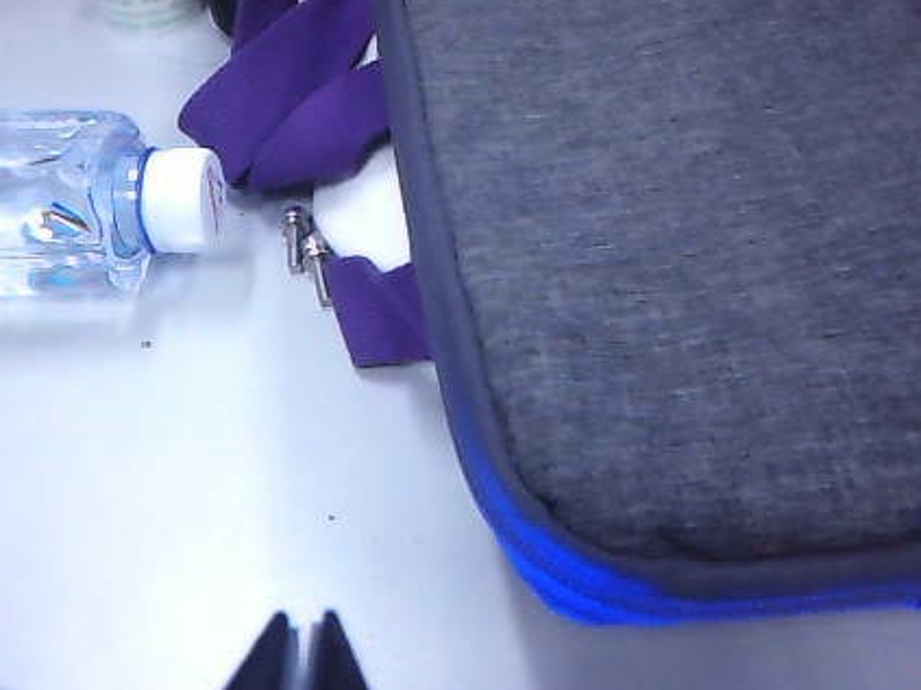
range to the grey padded case at (x=713, y=125) (centimetres): 25.0
left or right the grey padded case at (x=713, y=125): right
